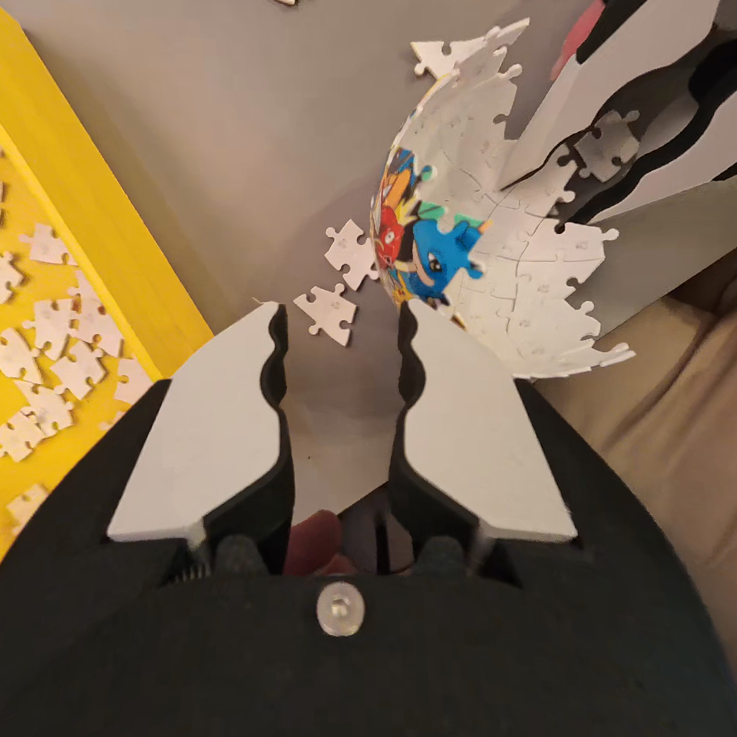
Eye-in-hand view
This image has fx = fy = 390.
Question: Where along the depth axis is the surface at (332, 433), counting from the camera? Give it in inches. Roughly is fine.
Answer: 10in

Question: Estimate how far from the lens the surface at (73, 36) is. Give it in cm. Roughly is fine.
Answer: 20cm

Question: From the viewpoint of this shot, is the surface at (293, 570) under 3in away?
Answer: no

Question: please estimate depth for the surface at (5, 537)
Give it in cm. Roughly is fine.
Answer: 25cm

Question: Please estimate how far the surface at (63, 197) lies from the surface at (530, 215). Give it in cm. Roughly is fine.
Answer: 22cm

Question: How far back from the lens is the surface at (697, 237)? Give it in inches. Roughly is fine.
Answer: 9in

